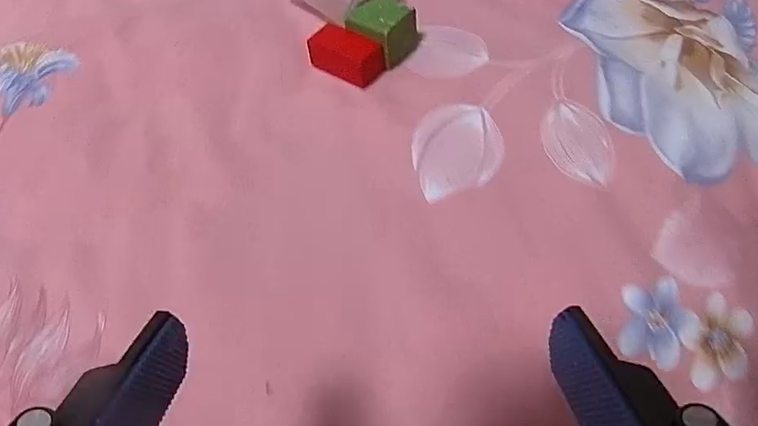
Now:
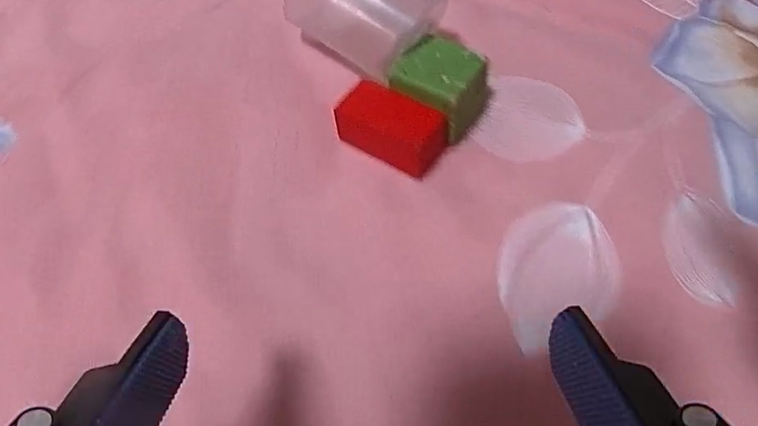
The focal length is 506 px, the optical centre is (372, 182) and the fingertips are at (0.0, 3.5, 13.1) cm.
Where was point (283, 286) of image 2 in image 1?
[264, 151]
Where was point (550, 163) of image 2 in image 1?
[458, 80]
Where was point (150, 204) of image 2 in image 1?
[178, 101]
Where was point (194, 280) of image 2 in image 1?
[204, 147]
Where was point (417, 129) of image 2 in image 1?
[360, 54]
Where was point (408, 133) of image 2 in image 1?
[354, 57]
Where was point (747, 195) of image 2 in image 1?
[624, 110]
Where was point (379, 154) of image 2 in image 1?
[336, 73]
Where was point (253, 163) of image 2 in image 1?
[250, 77]
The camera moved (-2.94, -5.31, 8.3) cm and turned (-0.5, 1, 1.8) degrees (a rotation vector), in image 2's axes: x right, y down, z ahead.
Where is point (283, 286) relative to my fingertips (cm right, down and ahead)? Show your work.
In image 1: (264, 151)
Lens distortion: small
Corrected for the turn = (264, 151) rotated by (0.5, -1, -1.8) degrees = (254, 150)
Parallax in y = 150 - 286 = -136 px
Pixels from centre = 150 - 182 = -32 px
Depth = (focal length * move down - pixels from centre * move ahead) / parallax = (506 * (-5.31) - (-32) * 8.3) / (-136) = (-2686.86 - (-265.6)) / (-136) = -2421.26 / (-136) = 17.8 cm
Right of the camera ~ -3.2 cm
Down from the camera ~ 3.8 cm
Offset = (right, down, depth) - fingertips = (-3.2, 3.8, 17.8) - (0.0, 3.5, 13.1) = (-3.2, 0.3, 4.7) cm
Between the fingers? no
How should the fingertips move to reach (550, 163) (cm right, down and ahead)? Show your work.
In image 1: (458, 80)
Lens distortion: small
Corrected for the turn = (458, 80) rotated by (0.5, -1, -1.8) degrees = (446, 73)
Parallax in x = 446 - 550 = -104 px
Pixels from centre = 446 - 372 = 74 px
Depth = (focal length * move right - pixels from centre * move ahead) / parallax = (506 * (-2.94) - 74 * 8.3) / (-104) = (-1487.64 - 614.2) / (-104) = -2101.84 / (-104) = 20.2 cm
Right of the camera ~ 7.4 cm
Down from the camera ~ -0.8 cm
Offset = (right, down, depth) - fingertips = (7.4, -0.8, 20.2) - (0.0, 3.5, 13.1) = (7.4, -4.3, 7.1) cm
Between the fingers? no
